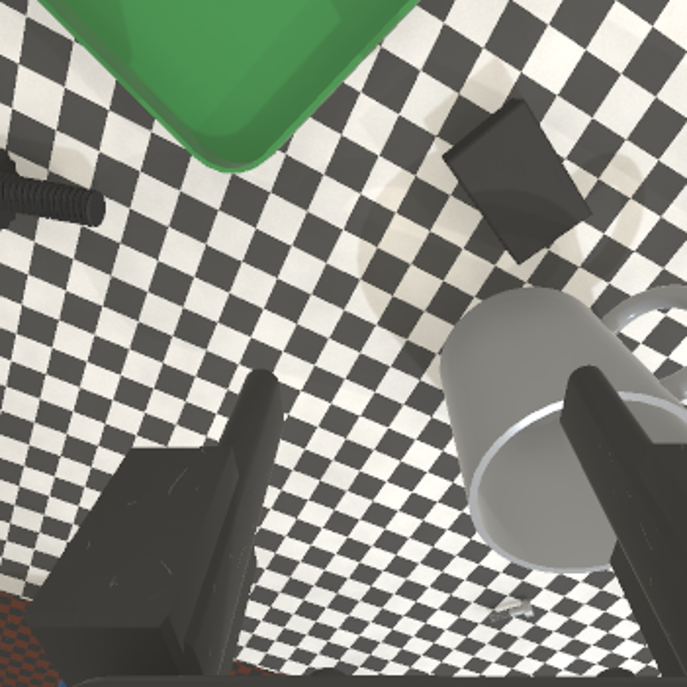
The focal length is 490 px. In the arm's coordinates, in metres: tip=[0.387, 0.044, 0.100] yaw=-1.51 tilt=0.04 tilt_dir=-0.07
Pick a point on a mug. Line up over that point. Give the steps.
Mug: at (527, 380)
Where the gripper would land: (401, 255)
Gap right in the image: about 0.044 m
Gap up in the image: about -0.025 m
Image right, in the arm's axes = (cos(yaw), sin(yaw)) = (cos(-1.51), sin(-1.51)) = (0.061, -0.998)
Image up, in the arm's axes = (-sin(yaw), cos(yaw)) = (0.998, 0.061)
Move = gap right * image right + gap up * image up = 0.044 * (0.061, -0.998) + (-0.025) * (0.998, 0.061) = (-0.022, -0.045) m
Goal = tip + move = (0.387, 0.044) + (-0.022, -0.045) = (0.365, -0.001) m
Length of the move = sqrt((-0.022)^2 + (-0.045)^2) = 0.050 m
Lined up to begin with (within 0.02 m)? 0.050 >= 0.02, so no
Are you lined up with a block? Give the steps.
Block: at (517, 181)
Where the gripper would land: (401, 255)
Gap right in the image: about 0.046 m
Gap up in the image: about 0.037 m
Image right, in the arm's axes = (cos(yaw), sin(yaw)) = (cos(-1.51), sin(-1.51)) = (0.061, -0.998)
Image up, in the arm's axes = (-sin(yaw), cos(yaw)) = (0.998, 0.061)
Move = gap right * image right + gap up * image up = 0.046 * (0.061, -0.998) + 0.037 * (0.998, 0.061) = (0.040, -0.044) m
Goal = tip + move = (0.387, 0.044) + (0.040, -0.044) = (0.427, 0.000) m
Length of the move = sqrt(0.040^2 + (-0.044)^2) = 0.059 m
Lined up (within 0.02 m)? 0.059 >= 0.02, so no
